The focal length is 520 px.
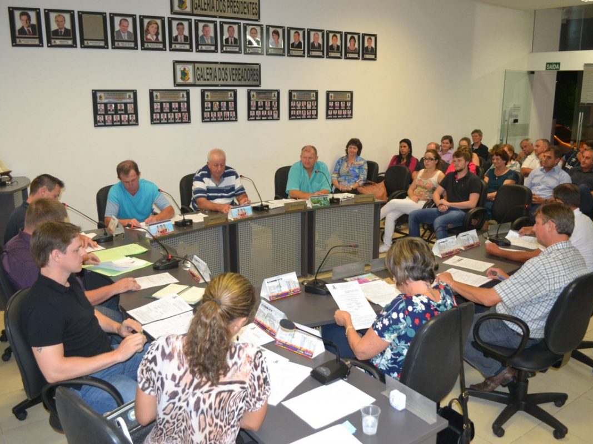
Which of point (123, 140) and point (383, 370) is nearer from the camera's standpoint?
point (383, 370)

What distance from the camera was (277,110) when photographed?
655 centimetres

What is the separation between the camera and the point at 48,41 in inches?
195

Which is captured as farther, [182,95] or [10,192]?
[182,95]

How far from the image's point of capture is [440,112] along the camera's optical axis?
8.46 meters

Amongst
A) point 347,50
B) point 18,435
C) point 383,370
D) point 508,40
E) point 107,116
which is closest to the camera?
point 383,370

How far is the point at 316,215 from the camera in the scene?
4.97m

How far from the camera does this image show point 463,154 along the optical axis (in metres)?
5.16

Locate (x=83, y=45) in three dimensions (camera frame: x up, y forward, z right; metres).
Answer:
(1.73, 5.12, -2.09)

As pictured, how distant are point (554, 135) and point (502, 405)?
867 centimetres

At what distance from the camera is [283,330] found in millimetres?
2257

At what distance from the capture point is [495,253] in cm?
352

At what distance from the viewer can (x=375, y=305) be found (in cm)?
271

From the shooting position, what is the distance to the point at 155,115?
5665mm

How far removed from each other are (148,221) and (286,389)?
99.5 inches

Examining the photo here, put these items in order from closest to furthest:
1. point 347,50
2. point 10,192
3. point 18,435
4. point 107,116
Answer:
1. point 18,435
2. point 10,192
3. point 107,116
4. point 347,50

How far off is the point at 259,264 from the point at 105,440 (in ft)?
11.2

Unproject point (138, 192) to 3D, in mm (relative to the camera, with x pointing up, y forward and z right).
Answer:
(244, 4355, -1319)

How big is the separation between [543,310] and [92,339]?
222 cm

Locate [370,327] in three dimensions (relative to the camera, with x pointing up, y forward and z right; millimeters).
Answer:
(-441, 2152, 311)

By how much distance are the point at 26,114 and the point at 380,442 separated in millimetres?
4727

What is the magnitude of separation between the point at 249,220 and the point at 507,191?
8.70ft

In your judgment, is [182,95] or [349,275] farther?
[182,95]
